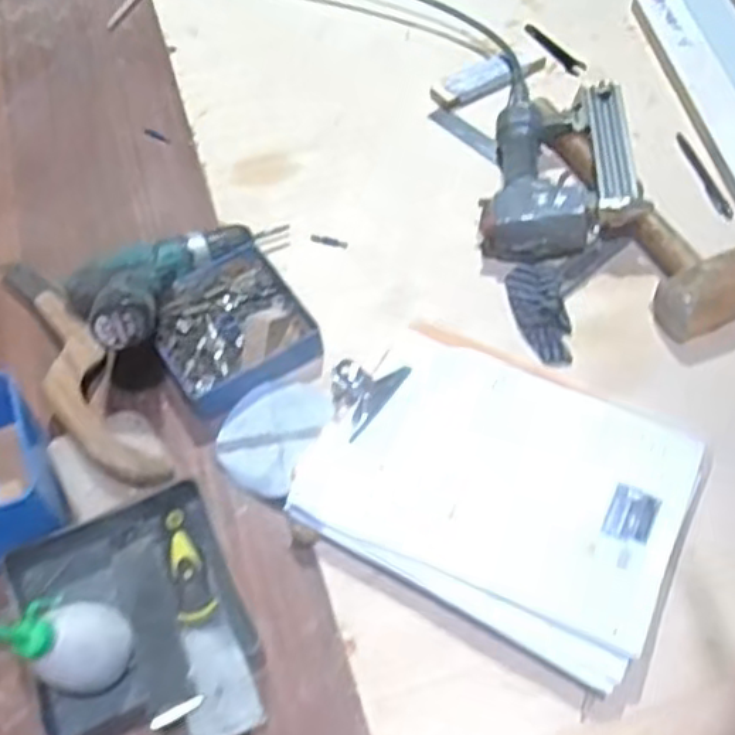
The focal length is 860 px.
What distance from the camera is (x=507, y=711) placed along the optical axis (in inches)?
24.88

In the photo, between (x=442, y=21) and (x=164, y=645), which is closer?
(x=164, y=645)

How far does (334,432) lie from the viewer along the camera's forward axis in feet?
2.45

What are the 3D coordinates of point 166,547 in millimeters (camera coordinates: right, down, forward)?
(-160, 143, 698)

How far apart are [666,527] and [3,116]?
0.85 m

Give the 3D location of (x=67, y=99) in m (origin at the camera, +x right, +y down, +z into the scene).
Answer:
(-0.353, -0.316, 1.026)

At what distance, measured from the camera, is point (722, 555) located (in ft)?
2.28

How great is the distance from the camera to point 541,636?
650 millimetres

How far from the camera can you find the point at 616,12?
1.07 metres

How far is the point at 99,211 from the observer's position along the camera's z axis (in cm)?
93.3

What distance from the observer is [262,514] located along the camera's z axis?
0.74 m

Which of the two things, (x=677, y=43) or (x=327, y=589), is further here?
(x=677, y=43)

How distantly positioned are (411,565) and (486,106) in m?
0.55

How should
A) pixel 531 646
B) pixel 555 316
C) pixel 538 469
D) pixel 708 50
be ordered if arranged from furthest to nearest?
pixel 708 50 > pixel 555 316 > pixel 538 469 > pixel 531 646

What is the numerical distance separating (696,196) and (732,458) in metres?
0.33

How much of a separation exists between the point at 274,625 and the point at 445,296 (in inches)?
13.93

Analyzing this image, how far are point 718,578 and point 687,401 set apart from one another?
0.537 feet

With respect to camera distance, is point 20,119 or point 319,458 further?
point 20,119

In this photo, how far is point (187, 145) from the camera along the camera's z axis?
979mm

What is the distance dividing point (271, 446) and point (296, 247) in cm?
23.1

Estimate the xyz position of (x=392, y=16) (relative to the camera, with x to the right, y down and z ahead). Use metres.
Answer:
(0.033, -0.446, 1.081)

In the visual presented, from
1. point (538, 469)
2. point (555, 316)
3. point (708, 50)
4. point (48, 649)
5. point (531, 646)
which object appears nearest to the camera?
point (48, 649)

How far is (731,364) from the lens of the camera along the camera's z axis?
79.2cm
